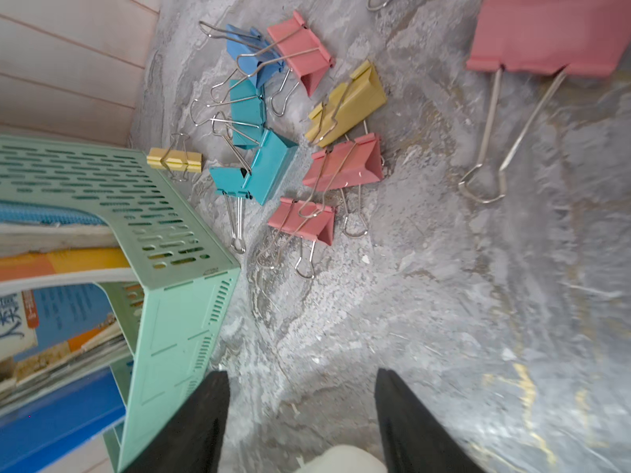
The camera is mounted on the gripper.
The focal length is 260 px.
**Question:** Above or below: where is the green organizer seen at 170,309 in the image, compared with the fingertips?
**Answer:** above

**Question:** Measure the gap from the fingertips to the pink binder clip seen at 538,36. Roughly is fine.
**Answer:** 0.16 m

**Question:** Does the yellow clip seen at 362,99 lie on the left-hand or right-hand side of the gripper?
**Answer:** right

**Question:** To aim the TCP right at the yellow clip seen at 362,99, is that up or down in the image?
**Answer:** up

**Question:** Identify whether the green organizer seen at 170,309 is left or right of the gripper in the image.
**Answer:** left

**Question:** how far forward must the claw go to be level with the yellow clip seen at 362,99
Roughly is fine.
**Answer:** 0.11 m

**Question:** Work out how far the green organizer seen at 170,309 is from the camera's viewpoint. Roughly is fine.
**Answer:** 0.23 m

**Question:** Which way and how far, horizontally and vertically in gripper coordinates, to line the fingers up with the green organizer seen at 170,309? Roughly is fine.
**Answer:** 0.12 m to the left; 0.07 m down

